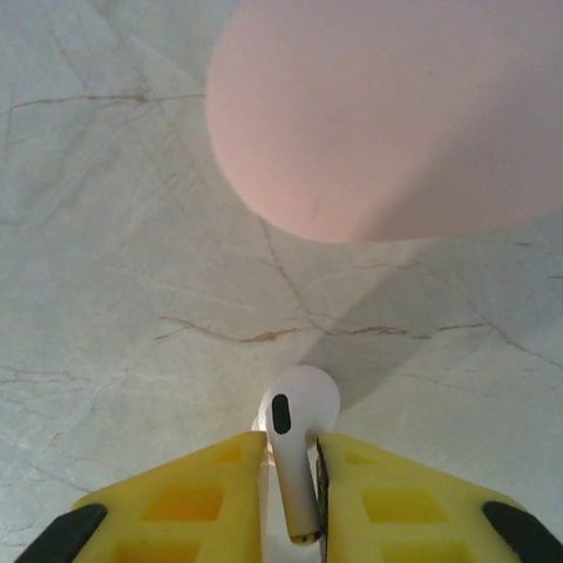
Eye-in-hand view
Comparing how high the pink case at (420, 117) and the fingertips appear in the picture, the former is higher.
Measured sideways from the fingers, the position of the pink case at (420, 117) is 17 millimetres right.
